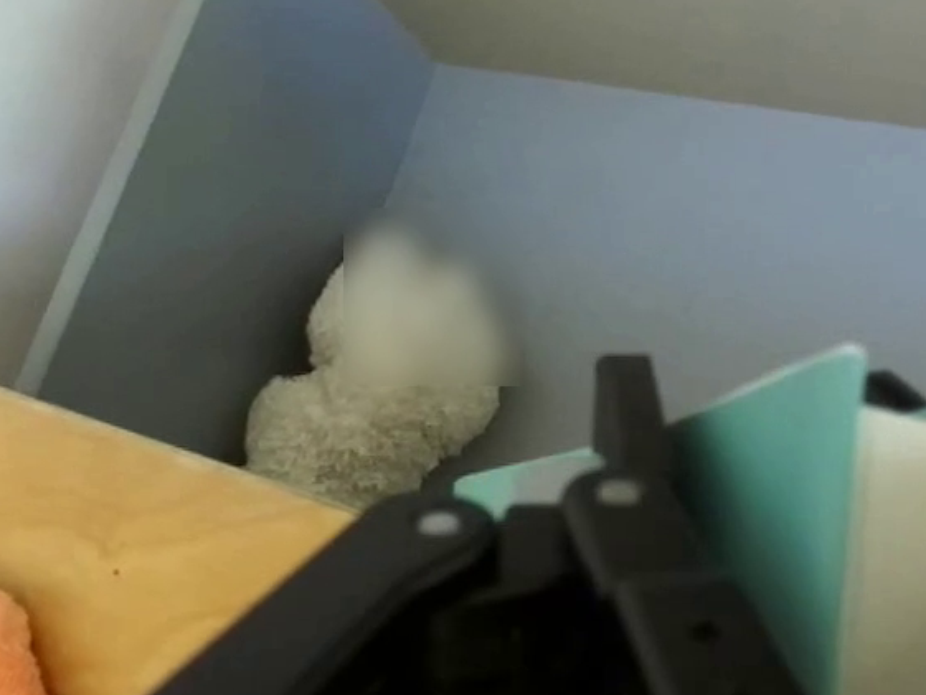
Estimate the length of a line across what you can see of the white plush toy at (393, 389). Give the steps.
Real span ~ 8.1 cm
Opposite edges: (309, 338), (473, 437)
Span in pixels = sqrt((473 - 309)**2 + (437 - 338)**2) = 192 px
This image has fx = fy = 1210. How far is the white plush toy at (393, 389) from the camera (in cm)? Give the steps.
Depth = focal length * real span / span in pixels = 1210 * 8.1 / 192 = 51.0 cm
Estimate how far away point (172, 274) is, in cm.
48.5
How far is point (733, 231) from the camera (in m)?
0.523
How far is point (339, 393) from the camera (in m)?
0.489
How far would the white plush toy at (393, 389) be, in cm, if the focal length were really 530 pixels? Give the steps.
Depth = focal length * real span / span in pixels = 530 * 8.1 / 192 = 22.4 cm
